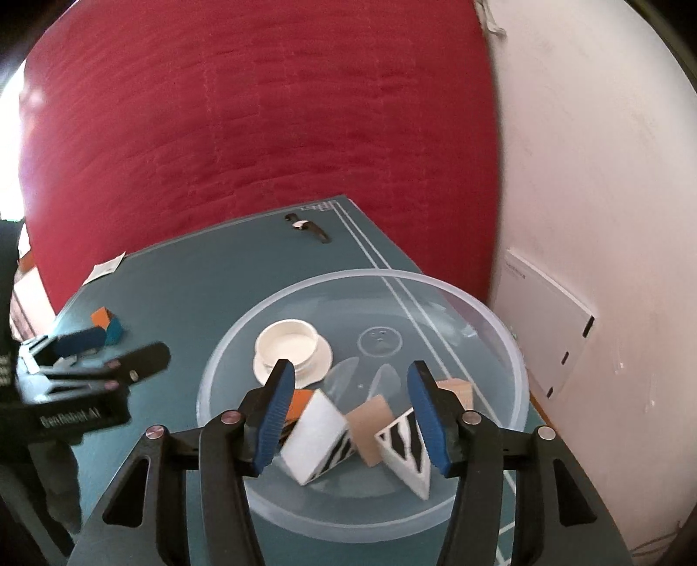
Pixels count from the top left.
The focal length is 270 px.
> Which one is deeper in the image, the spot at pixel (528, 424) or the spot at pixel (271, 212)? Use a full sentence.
Between the spot at pixel (271, 212) and the spot at pixel (528, 424), the one lying at greater depth is the spot at pixel (271, 212).
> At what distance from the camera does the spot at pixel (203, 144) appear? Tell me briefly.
The depth of the spot at pixel (203, 144) is 506 millimetres.
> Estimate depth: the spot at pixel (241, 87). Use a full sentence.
From the look of it, the spot at pixel (241, 87) is 453 millimetres from the camera.
